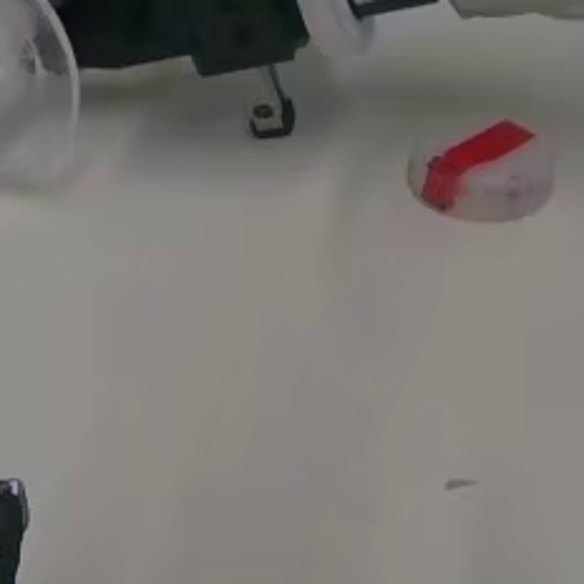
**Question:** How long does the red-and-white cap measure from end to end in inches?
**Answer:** 1.5

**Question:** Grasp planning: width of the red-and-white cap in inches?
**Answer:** 1.0

